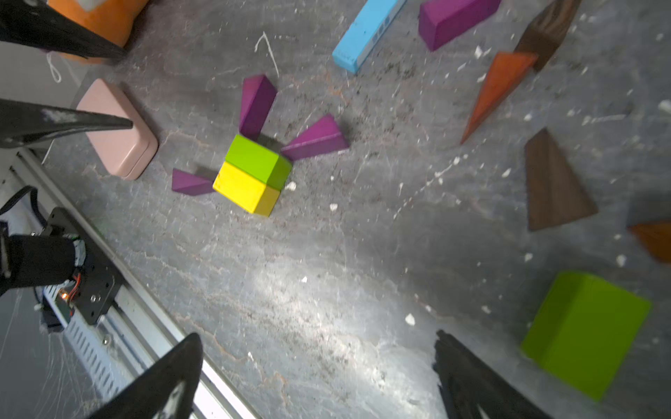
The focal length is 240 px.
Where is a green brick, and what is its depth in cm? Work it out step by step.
Position in the image: (262, 163)
Edges: (230, 146), (287, 177)
Span in pixels = √((287 − 230)² + (177 − 146)²) = 65 px
Real span ≈ 6.5 cm
Distance = focal length × real span / span in pixels = 240 × 6.5 / 65 = 24.0 cm
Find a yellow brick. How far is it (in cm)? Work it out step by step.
Position in the image: (236, 185)
Edges: (217, 175), (273, 207)
Span in pixels = √((273 − 217)² + (207 − 175)²) = 64 px
Real span ≈ 6.4 cm
Distance = focal length × real span / span in pixels = 240 × 6.4 / 64 = 24.0 cm
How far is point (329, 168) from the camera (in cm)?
23.8
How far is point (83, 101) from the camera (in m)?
0.351
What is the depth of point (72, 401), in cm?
30.0
